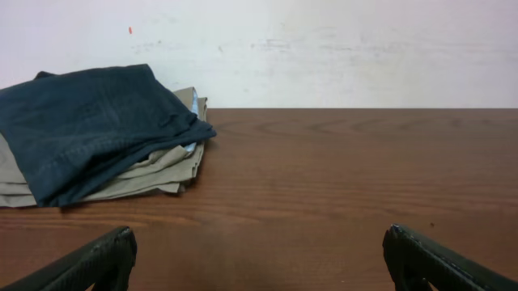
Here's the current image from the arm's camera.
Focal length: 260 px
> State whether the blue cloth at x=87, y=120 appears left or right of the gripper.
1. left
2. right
1
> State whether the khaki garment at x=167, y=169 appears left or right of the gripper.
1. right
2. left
2
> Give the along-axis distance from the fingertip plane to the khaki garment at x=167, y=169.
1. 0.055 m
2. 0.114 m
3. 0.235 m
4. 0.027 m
3
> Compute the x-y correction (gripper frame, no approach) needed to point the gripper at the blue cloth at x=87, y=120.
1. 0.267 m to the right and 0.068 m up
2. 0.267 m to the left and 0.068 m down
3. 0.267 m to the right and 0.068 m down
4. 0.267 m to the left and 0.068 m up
2
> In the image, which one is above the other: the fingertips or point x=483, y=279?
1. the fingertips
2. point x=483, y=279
1
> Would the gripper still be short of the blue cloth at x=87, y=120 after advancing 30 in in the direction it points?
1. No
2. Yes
1
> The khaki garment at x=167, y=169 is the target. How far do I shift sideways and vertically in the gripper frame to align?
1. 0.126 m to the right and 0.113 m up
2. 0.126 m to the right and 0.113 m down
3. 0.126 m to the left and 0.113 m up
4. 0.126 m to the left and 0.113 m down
4
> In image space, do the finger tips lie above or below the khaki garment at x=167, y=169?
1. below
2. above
1
